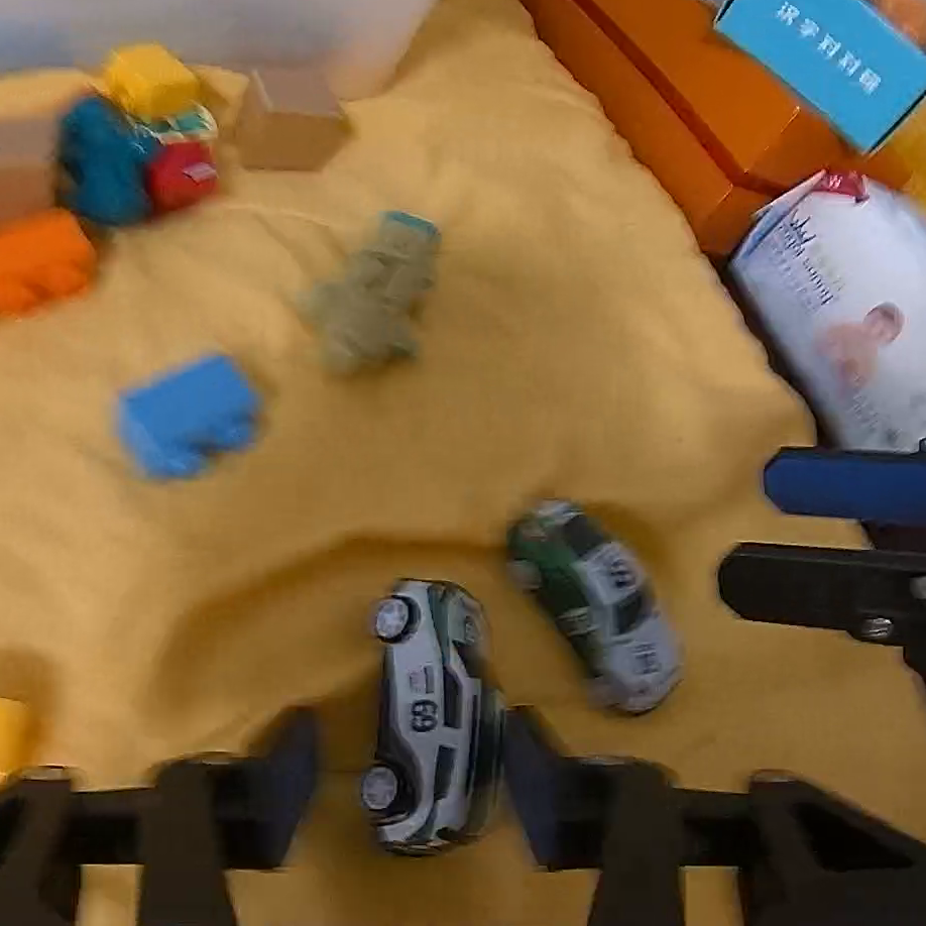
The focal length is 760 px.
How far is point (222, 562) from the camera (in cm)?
17.4
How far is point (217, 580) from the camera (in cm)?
17.1
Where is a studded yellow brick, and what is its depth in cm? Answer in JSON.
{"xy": [148, 83], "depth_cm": 20.2}
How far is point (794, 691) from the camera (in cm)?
22.4
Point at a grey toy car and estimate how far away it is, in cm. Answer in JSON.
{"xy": [429, 789], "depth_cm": 14.2}
